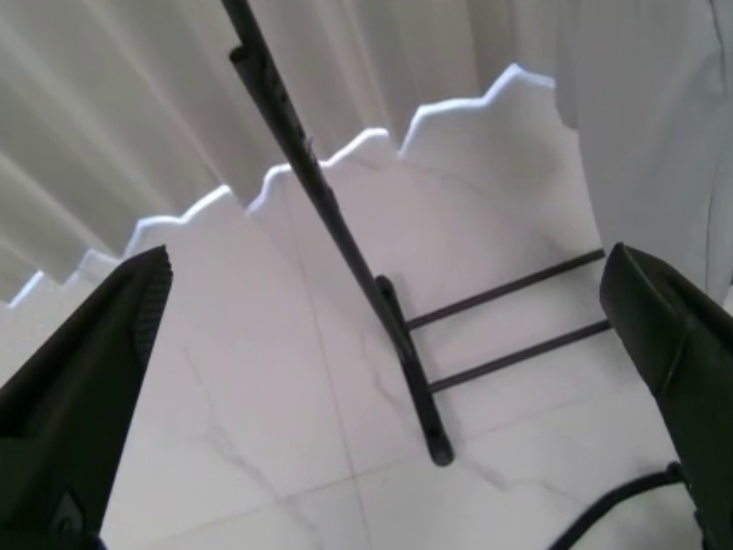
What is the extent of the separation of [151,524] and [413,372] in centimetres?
59.9

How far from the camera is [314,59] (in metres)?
1.23

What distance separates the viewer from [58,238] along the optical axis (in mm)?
1376

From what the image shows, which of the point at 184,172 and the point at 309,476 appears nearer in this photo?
the point at 309,476

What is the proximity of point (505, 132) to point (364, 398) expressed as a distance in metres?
0.72

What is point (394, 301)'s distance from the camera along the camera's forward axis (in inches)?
46.78

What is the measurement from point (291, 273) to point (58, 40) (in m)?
0.66

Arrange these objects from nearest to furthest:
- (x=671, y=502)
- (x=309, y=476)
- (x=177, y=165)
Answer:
(x=671, y=502)
(x=309, y=476)
(x=177, y=165)

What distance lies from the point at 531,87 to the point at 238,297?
891 mm

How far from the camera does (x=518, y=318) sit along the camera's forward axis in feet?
3.67

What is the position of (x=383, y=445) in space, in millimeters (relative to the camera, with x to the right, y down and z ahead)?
(31, 318, 1053)

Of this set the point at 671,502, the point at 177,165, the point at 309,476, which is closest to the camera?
the point at 671,502

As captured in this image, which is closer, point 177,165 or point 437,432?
point 437,432

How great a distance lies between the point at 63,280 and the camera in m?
1.46

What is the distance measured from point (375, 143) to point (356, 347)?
22.71 inches

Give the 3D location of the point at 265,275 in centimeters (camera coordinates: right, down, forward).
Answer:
(-24.1, -0.1, 133.2)

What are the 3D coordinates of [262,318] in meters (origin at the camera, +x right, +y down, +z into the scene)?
(-0.237, 0.098, 1.268)

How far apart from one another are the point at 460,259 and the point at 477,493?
48.1 cm

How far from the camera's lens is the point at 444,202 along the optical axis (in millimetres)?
1313

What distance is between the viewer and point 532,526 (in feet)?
3.02

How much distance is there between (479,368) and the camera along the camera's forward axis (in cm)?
108.3

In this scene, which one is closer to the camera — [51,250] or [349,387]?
[349,387]

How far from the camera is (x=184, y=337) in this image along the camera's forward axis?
129.4 cm
